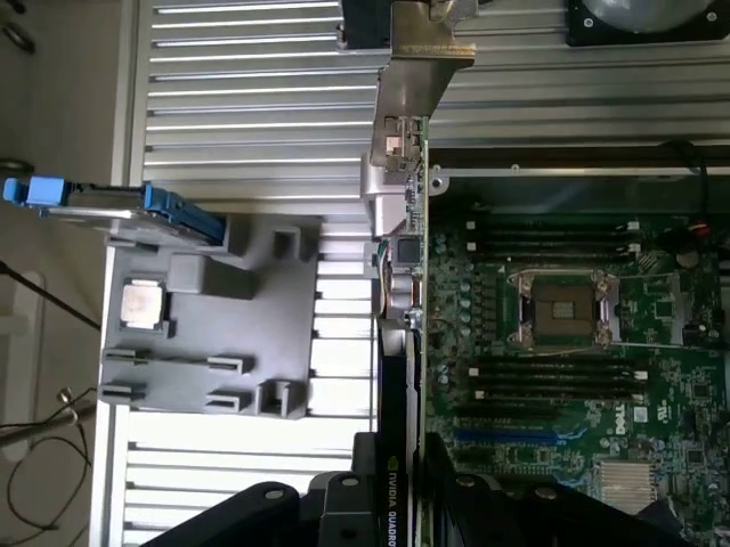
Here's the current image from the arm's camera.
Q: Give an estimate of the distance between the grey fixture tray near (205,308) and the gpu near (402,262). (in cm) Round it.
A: Roughly 37 centimeters
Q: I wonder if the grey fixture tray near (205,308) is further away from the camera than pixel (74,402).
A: Nope
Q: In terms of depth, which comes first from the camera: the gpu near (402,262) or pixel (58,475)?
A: The gpu near (402,262)
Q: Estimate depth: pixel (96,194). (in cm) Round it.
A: Roughly 33 centimeters
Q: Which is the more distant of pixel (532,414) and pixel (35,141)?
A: Pixel (35,141)
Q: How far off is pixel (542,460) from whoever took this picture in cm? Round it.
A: Roughly 41 centimeters
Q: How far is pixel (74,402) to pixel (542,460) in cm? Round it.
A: Roughly 65 centimeters
